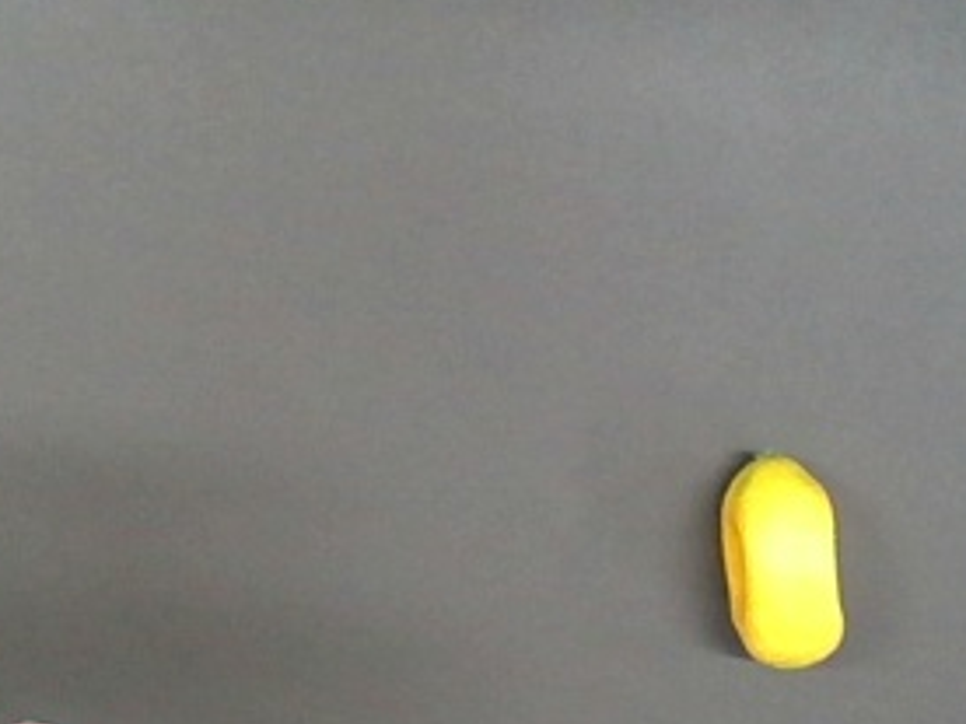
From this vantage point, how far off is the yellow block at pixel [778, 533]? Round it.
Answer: 51 centimeters.
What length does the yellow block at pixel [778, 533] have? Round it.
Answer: 8 centimeters.
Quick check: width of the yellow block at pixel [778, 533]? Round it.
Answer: 4 centimeters.
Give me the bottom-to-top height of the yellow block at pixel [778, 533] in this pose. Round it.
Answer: 5 centimeters.
